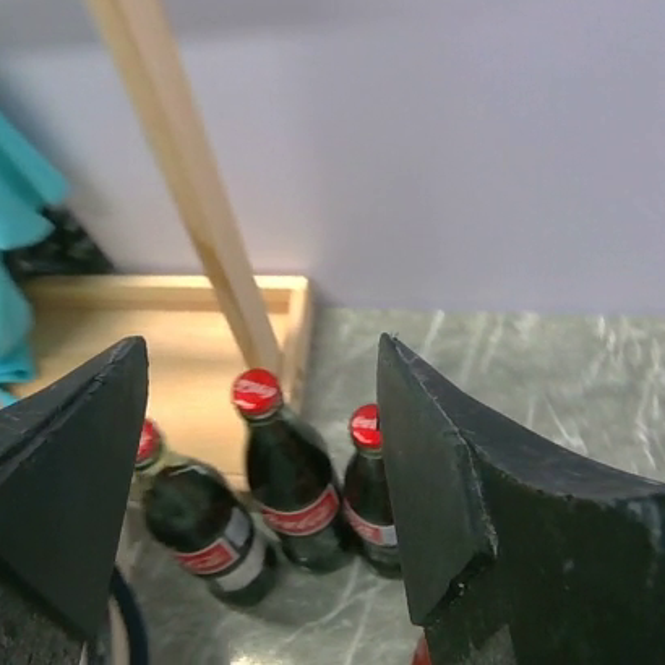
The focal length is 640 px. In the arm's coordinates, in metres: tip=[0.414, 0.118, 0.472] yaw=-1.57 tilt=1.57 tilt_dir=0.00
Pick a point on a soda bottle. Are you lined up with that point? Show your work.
Soda bottle: pixel (368, 506)
Going straight down, the gripper lands: below the picture
Gap right in the picture ≈ 0.005 m
Gap up in the picture ≈ 0.069 m
Picture right, in the arm's axes = (cos(yaw), sin(yaw)) = (cos(-1.57), sin(-1.57)) = (0.001, -1.000)
Picture up, in the arm's axes = (-sin(yaw), cos(yaw)) = (1.000, 0.001)
Move = gap right × picture right + gap up × picture up = 0.005 × (0.001, -1.000) + 0.069 × (1.000, 0.001) = (0.069, -0.005) m
Target = tip + move = (0.414, 0.118) + (0.069, -0.005) = (0.483, 0.113) m
Length of the move = √(0.069² + (-0.005)²) = 0.069 m
Lined up (within 0.02 m)? 0.069 ≥ 0.02, so no
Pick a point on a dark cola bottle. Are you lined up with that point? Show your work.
Dark cola bottle: pixel (195, 518)
Going straight down, the gripper lands: below the picture
Gap right in the picture ≈ -0.102 m
Gap up in the picture ≈ 0.055 m
Picture right, in the arm's axes = (cos(yaw), sin(yaw)) = (cos(-1.57), sin(-1.57)) = (0.001, -1.000)
Picture up, in the arm's axes = (-sin(yaw), cos(yaw)) = (1.000, 0.001)
Move = gap right × picture right + gap up × picture up = -0.102 × (0.001, -1.000) + 0.055 × (1.000, 0.001) = (0.055, 0.102) m
Target = tip + move = (0.414, 0.118) + (0.055, 0.102) = (0.469, 0.220) m
Length of the move = √(0.055² + 0.102²) = 0.116 m
Lined up (within 0.02 m)? 0.116 ≥ 0.02, so no
